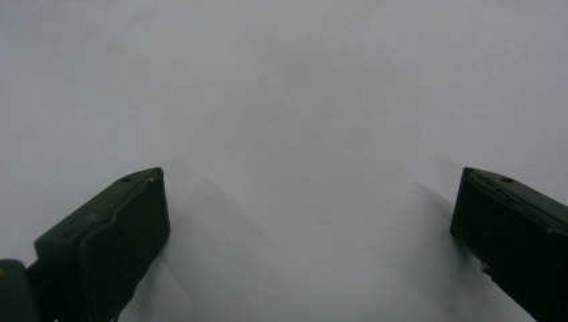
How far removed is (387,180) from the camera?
0.10 m

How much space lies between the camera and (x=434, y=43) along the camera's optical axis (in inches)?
5.24

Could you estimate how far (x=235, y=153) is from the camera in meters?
0.11

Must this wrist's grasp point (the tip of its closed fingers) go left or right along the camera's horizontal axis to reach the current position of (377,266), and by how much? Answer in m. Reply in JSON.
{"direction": "right", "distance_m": 0.021}

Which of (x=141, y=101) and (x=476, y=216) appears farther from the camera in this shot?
(x=141, y=101)

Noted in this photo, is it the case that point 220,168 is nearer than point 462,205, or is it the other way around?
point 462,205

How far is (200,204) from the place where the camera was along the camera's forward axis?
0.10m

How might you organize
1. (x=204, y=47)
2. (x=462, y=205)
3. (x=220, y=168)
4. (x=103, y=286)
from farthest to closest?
(x=204, y=47)
(x=220, y=168)
(x=462, y=205)
(x=103, y=286)

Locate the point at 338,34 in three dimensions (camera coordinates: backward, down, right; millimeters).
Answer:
(-136, -59, 26)

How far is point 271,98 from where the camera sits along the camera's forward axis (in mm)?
120

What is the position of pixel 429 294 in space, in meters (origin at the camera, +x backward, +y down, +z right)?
(-0.088, 0.041, 0.044)

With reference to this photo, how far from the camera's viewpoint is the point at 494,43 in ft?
0.43

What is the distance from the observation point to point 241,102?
0.391ft

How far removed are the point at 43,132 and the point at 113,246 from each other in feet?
0.28

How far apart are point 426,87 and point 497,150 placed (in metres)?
0.04

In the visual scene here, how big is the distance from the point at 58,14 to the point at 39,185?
101mm

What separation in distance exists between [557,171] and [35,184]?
182 mm

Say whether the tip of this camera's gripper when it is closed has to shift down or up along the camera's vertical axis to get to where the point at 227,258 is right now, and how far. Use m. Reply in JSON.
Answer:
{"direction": "down", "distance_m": 0.025}

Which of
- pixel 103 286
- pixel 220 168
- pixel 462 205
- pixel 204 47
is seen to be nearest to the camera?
pixel 103 286

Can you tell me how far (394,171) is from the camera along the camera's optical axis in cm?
10.6

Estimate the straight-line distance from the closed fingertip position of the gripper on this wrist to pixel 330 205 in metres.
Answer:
0.02

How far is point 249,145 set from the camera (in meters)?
0.11

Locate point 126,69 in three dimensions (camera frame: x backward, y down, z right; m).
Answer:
(-0.128, -0.040, -0.069)

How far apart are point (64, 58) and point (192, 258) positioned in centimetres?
11.1

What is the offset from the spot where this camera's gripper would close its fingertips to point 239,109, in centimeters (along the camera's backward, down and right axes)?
(-0.6, -2.7, -2.7)

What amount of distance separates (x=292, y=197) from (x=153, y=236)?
0.150 feet

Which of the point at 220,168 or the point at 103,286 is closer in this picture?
the point at 103,286
